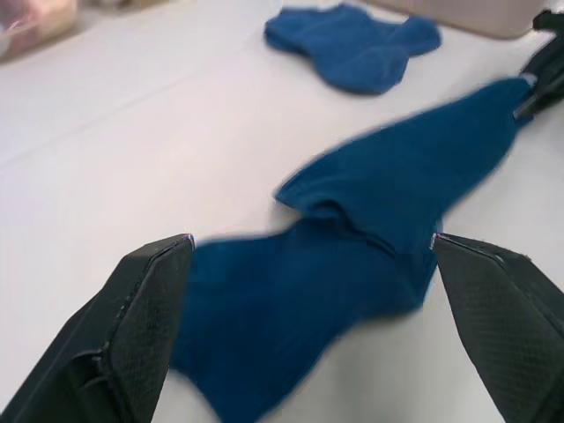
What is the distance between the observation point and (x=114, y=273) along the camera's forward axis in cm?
7.1

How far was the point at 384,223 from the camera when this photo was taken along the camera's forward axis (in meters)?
0.17

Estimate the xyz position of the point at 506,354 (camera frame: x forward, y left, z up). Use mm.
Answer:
(69, -45, -29)

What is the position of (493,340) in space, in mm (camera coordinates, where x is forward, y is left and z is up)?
(73, -45, -27)

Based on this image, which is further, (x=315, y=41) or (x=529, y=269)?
(x=315, y=41)

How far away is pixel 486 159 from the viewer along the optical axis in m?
0.22

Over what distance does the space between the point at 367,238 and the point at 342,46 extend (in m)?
0.22

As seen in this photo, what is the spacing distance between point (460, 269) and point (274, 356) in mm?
75

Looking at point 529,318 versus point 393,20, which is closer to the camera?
point 529,318

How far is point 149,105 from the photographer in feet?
0.99

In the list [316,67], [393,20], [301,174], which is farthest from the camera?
[393,20]

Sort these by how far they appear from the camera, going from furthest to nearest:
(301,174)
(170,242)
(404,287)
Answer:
1. (301,174)
2. (404,287)
3. (170,242)

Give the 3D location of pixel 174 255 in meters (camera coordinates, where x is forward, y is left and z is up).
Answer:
(0.085, 0.026, -0.011)

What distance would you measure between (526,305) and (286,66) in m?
0.31

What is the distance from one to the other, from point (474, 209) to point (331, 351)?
130 millimetres

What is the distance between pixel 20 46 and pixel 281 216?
0.35 m

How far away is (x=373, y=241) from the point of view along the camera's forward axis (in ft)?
0.54

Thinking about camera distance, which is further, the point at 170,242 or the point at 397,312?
the point at 397,312

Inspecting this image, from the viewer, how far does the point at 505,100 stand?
24.2 centimetres

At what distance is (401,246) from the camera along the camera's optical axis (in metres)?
0.16

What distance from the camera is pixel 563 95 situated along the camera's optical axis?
9.02 inches

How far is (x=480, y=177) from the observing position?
0.717ft

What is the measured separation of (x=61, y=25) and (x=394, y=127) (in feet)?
1.26
